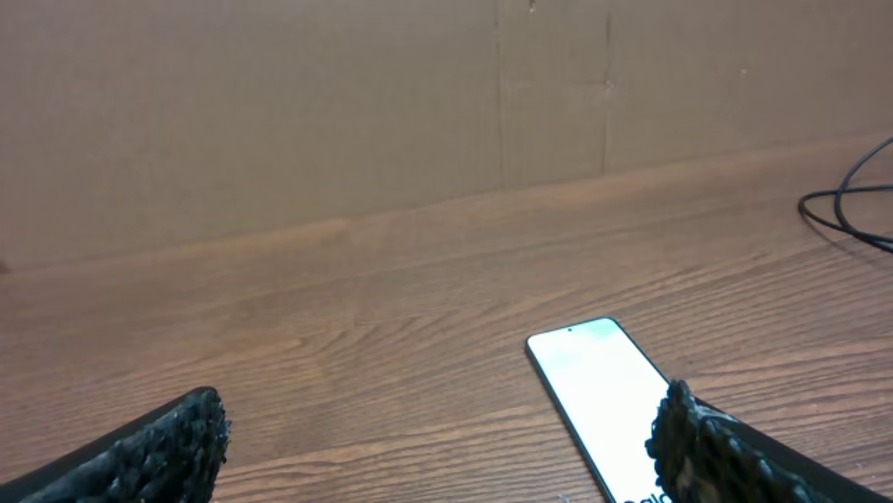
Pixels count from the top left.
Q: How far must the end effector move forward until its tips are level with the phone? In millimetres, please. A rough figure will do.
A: about 165 mm
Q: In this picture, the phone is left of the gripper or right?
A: right
